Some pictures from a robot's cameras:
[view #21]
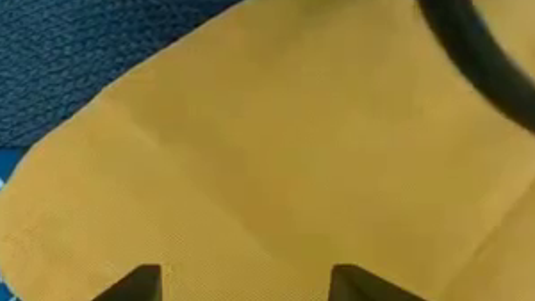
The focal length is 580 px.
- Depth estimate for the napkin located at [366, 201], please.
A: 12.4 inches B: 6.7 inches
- B
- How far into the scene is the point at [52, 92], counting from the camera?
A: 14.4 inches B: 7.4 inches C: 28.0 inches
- B
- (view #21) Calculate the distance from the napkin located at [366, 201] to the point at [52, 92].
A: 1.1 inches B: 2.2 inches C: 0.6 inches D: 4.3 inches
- D
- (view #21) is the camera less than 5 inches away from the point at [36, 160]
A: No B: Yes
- A
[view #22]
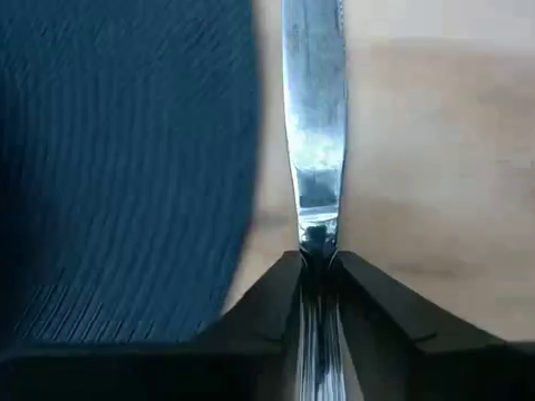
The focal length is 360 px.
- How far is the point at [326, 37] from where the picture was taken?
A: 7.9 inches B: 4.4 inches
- B
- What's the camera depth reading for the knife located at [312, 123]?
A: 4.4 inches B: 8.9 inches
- A
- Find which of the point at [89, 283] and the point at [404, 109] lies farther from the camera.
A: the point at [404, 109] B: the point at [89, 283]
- B
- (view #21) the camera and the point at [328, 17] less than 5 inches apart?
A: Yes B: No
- B
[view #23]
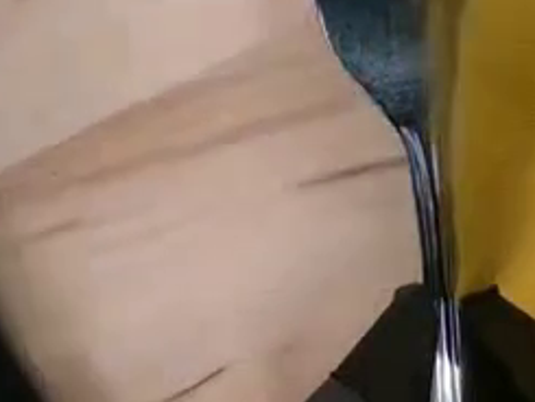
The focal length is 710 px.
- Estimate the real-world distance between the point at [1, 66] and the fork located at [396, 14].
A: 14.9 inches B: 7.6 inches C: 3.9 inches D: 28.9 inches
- C
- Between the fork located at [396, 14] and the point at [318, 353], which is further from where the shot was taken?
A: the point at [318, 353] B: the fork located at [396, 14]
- A
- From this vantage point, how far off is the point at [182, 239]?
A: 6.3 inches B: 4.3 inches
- A
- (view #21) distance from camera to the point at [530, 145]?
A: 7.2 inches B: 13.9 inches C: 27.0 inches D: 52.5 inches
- A
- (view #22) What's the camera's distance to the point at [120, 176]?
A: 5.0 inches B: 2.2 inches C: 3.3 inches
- A
